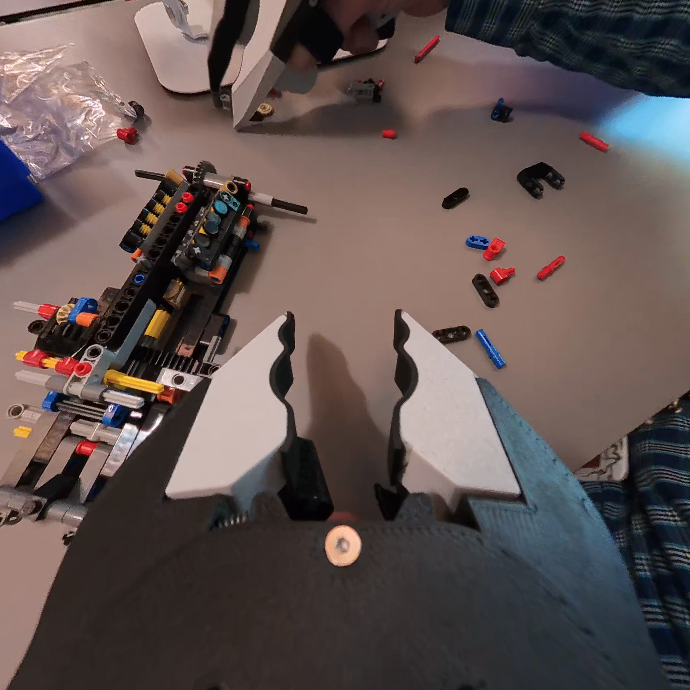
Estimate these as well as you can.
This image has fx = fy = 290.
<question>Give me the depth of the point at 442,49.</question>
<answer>It's roughly 29.2 centimetres from the lens.</answer>
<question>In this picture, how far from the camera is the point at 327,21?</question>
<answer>The depth is 19.4 centimetres.</answer>
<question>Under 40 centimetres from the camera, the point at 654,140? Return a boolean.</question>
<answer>true</answer>
